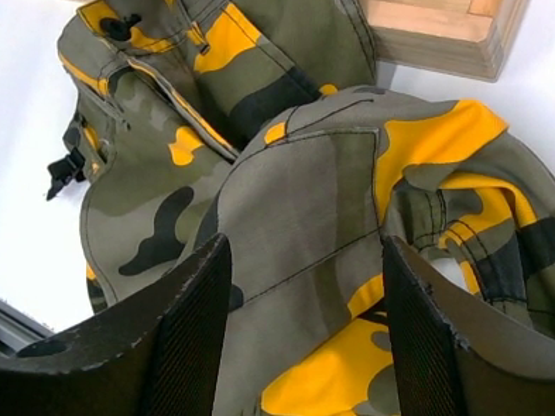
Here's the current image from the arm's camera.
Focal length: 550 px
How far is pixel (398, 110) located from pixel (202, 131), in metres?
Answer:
Around 0.112 metres.
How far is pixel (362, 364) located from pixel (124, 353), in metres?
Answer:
Around 0.214 metres.
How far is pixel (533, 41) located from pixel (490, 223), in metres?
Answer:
Around 0.154 metres.
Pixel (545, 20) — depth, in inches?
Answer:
12.5 inches or so.
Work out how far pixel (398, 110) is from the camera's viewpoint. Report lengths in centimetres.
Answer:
That's 23.7 centimetres.
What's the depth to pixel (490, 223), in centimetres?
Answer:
Its depth is about 22.7 centimetres.
